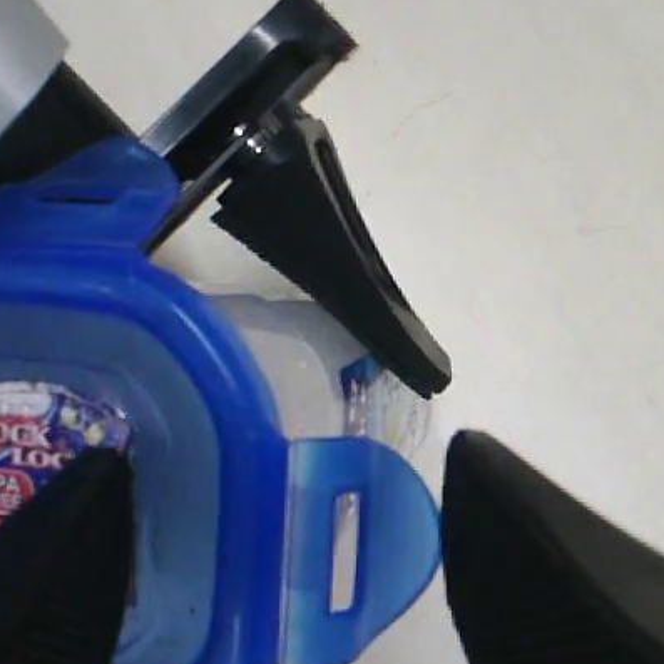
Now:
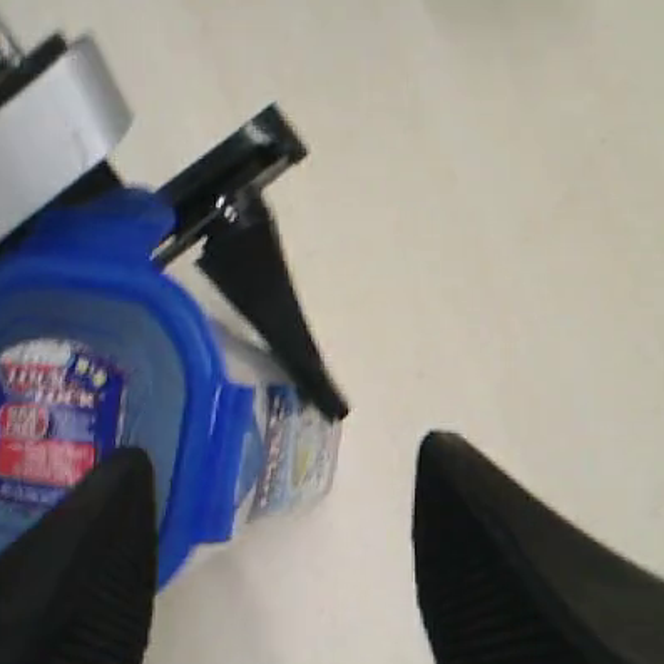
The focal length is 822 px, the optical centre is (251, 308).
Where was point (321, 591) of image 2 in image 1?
hidden
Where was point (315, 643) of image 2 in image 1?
hidden
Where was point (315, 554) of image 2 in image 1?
hidden
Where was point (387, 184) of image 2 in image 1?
[495, 15]
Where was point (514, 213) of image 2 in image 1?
out of view
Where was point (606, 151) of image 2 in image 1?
out of view
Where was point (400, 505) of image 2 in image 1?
[580, 411]
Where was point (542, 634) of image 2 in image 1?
on the gripper
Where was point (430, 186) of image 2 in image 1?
[553, 4]
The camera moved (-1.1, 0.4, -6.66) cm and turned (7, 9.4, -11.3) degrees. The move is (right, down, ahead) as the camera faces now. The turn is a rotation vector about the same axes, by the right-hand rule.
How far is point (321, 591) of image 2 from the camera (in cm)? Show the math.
Match in image 1: hidden, so can't triangulate
Estimated depth ≈ 38.1 cm
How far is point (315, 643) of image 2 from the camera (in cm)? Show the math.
Match in image 1: hidden, so can't triangulate
Estimated depth ≈ 37.5 cm
